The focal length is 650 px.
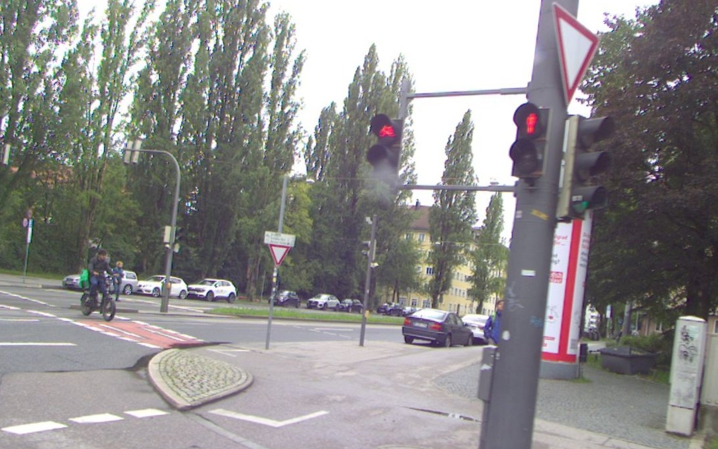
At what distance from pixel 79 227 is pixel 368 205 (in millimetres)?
33813

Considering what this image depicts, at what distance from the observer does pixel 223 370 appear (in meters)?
10.1

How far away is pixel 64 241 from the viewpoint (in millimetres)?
47475

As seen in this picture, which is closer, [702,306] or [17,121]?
[702,306]

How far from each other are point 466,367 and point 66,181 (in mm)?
41363

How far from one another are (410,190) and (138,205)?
4831 cm

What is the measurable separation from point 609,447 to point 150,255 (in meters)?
52.4

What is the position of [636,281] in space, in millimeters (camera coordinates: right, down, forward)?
(8825, 1783, 21003)

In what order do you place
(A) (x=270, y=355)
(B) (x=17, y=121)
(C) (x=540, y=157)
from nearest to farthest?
(C) (x=540, y=157)
(A) (x=270, y=355)
(B) (x=17, y=121)

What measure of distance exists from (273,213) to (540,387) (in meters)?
45.0

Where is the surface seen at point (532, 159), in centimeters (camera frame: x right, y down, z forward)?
(147, -52, 569)

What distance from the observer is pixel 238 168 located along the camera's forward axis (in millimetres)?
54938

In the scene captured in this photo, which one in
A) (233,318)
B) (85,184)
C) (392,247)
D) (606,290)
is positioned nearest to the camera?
(606,290)

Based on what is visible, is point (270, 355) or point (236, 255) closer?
point (270, 355)

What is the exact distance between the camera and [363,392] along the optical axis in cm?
994

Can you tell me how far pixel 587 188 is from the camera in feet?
18.6

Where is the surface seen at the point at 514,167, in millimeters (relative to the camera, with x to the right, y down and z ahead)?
(1337, -460, 5757)

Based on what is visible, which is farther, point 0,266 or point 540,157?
point 0,266

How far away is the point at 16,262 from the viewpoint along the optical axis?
42.3 meters

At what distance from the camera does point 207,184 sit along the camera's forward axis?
5837cm

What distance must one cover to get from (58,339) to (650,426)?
1027cm

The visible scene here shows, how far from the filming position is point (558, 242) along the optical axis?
19.0 feet

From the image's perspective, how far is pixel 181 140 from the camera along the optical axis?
52.6m
